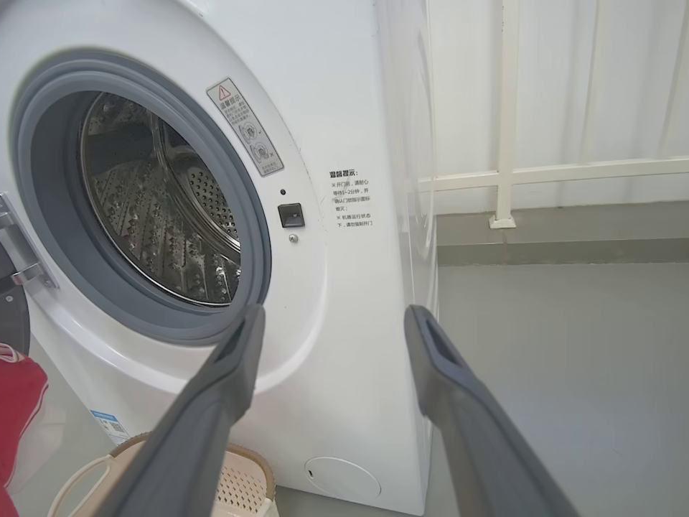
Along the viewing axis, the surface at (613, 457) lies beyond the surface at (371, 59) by 29.3 centimetres.
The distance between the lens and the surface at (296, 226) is 31.4 centimetres.
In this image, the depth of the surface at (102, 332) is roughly 48.2 centimetres.
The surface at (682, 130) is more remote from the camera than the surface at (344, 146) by 61.2 centimetres.
